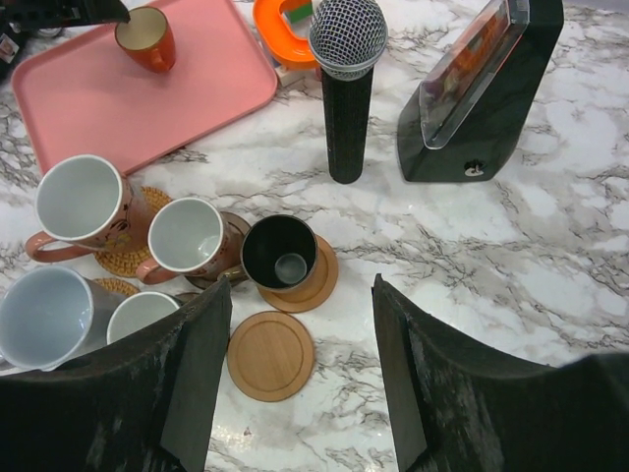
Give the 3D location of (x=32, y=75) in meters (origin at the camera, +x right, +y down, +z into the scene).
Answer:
(-0.380, -0.217, 0.509)

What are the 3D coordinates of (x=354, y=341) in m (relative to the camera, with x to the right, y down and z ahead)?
(0.038, 0.107, 0.399)

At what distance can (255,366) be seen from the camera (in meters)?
0.39

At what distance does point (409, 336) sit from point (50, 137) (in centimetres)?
55.3

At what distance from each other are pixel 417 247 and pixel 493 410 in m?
0.38

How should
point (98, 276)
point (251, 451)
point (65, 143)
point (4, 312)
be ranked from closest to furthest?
point (4, 312) → point (251, 451) → point (98, 276) → point (65, 143)

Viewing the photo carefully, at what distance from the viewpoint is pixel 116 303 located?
384 mm

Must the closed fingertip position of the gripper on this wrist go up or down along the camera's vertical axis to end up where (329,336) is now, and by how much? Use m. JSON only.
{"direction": "down", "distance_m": 0.083}

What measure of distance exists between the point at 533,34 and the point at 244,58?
1.146ft

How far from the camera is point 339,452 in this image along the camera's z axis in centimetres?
37.3

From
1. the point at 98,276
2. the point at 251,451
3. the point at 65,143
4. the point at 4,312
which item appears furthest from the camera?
the point at 65,143

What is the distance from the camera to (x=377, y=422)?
378 millimetres

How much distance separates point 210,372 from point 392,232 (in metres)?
0.33

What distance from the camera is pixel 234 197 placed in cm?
44.9

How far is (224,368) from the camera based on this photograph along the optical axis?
15.80 inches

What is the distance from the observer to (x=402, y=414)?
0.10 m

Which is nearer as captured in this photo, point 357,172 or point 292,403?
point 292,403

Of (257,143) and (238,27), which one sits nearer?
(257,143)

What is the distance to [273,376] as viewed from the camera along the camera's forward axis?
15.34 inches

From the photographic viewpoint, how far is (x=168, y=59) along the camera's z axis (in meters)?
0.47

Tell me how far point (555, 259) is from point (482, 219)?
0.282 feet

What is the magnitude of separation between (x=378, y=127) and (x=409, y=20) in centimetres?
16.4

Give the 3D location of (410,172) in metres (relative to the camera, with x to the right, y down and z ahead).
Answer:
(0.101, -0.071, 0.420)

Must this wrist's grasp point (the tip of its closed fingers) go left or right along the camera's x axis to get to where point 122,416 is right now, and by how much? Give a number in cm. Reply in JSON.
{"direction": "left", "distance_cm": 2.8}

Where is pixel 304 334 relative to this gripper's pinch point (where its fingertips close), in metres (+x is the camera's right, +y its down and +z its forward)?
(-0.007, 0.080, 0.247)

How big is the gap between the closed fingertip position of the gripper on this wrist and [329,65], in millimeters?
165

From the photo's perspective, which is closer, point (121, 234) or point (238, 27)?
point (121, 234)
